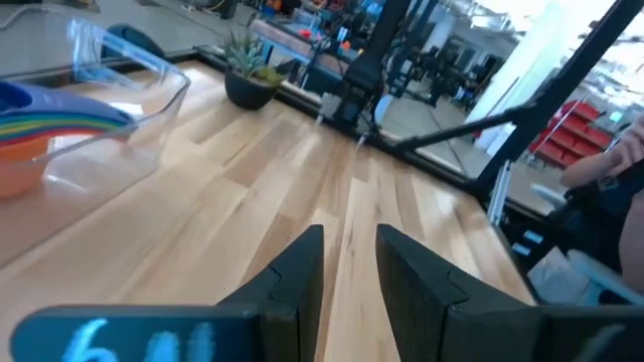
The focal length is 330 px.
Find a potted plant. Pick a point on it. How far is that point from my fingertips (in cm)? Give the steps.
Where the fingertips would meet: at (354, 240), depth ≈ 11.0 cm
Potted plant: at (252, 80), depth ≈ 58.6 cm
Forward = object depth - fingertip depth = 58.6 - 11.0 = 47.6 cm
Right of the fingertips ≈ -14.0 cm
Down from the fingertips ≈ -20.5 cm
Distance = sqrt(forward^2 + right^2 + down^2) = sqrt(47.6^2 + (-14.0)^2 + (-20.5)^2) = 53.7 cm
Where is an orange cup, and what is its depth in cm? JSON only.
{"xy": [21, 172], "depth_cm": 25.1}
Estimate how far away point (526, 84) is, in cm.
372.1
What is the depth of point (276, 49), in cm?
181.9
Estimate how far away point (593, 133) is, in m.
3.801
